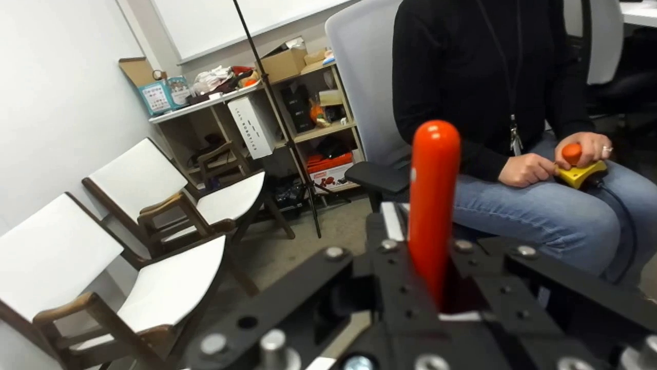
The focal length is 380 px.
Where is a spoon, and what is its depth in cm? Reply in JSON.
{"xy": [433, 206], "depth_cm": 11.2}
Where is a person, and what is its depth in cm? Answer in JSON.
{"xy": [472, 76], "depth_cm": 93.2}
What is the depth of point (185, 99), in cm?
225.3
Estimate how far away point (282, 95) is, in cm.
216.3
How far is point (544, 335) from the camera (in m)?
0.081
